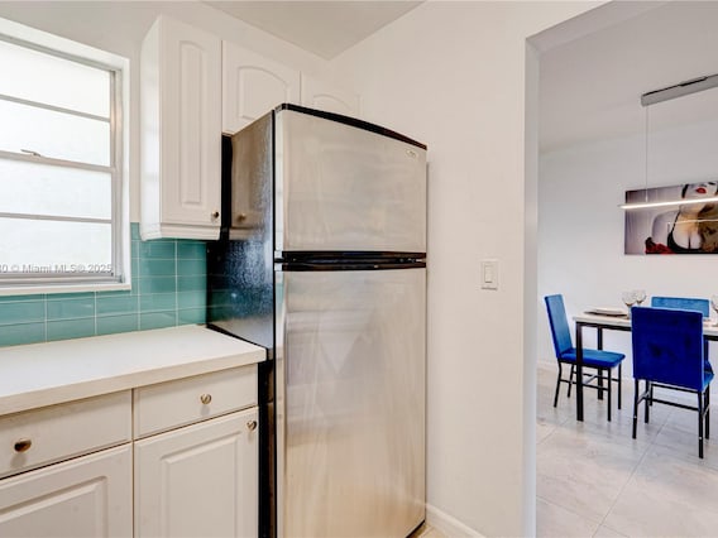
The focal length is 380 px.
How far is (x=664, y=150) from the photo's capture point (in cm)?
357

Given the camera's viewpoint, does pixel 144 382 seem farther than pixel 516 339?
No

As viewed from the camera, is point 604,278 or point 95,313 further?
point 604,278

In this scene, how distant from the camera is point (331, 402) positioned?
1.35 metres

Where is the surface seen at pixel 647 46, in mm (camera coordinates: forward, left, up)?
(2197, -1666, 1287)

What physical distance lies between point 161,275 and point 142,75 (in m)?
0.88

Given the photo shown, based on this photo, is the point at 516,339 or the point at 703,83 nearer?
the point at 516,339

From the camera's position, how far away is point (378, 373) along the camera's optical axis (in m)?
1.50

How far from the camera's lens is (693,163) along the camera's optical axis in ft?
11.2

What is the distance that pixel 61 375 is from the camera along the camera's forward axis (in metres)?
1.05

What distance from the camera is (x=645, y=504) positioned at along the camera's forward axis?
1.97m

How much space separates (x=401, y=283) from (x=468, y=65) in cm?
99

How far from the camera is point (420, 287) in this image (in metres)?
1.70

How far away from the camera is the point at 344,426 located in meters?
1.39

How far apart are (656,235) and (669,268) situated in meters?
0.32

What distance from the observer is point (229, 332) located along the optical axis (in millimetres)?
1616

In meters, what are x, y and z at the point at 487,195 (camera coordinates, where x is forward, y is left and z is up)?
(1.57, -0.53, 0.31)

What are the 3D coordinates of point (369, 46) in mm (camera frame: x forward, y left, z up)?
(2079, -58, 1231)

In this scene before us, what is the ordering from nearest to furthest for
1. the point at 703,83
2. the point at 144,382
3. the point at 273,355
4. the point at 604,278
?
the point at 144,382, the point at 273,355, the point at 703,83, the point at 604,278

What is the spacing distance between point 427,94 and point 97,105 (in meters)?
1.51

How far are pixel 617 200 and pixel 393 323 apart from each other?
11.6 ft

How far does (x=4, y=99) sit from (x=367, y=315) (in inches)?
65.9

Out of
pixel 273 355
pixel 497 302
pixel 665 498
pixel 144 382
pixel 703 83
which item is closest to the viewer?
pixel 144 382
